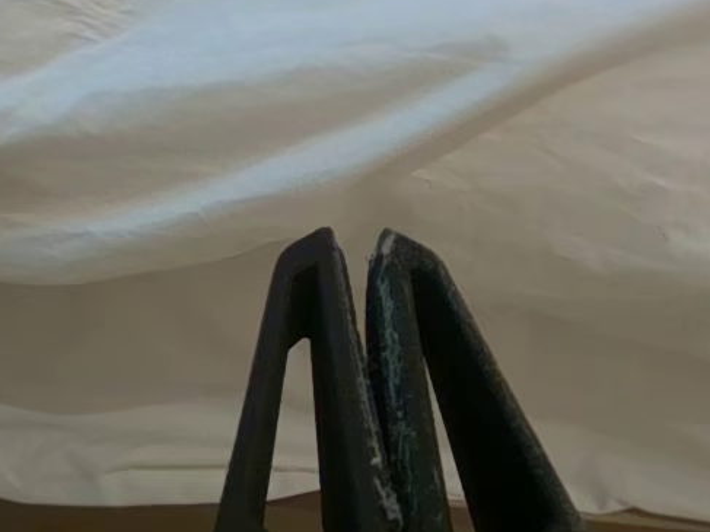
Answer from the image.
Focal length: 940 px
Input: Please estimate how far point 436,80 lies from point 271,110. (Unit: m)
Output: Best guess: 0.062 m.
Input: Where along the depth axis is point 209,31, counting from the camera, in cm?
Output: Looks like 35.6 cm.
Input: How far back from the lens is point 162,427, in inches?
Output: The depth is 20.2 in.
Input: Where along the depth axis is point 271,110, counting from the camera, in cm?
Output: 34.8 cm, roughly.
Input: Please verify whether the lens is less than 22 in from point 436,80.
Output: yep
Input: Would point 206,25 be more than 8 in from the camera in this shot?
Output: yep
